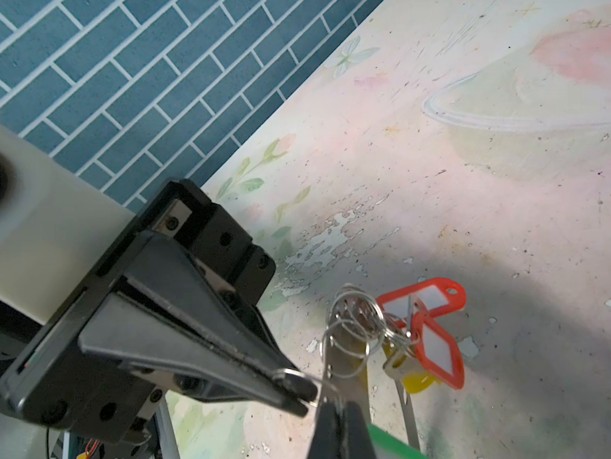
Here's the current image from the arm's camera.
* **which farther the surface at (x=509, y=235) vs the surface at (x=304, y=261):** The surface at (x=304, y=261)
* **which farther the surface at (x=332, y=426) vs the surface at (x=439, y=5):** The surface at (x=439, y=5)
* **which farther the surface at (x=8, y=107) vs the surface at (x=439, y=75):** The surface at (x=8, y=107)
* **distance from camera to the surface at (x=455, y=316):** 26 cm
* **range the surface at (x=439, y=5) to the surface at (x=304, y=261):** 45 cm
